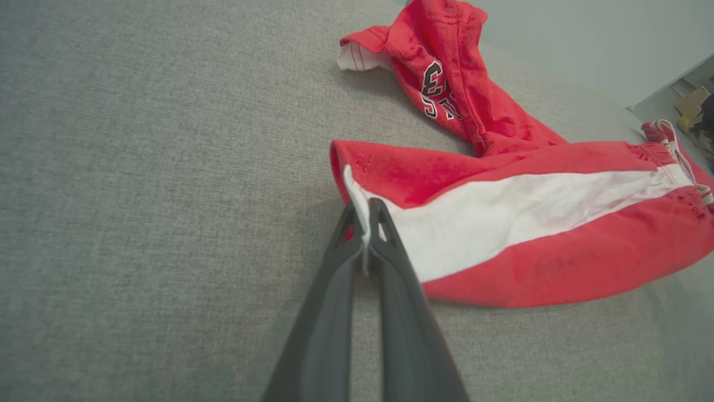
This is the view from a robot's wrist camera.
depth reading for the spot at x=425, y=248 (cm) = 12
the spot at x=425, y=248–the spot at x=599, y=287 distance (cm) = 13
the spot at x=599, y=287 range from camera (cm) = 16
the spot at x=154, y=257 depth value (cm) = 10
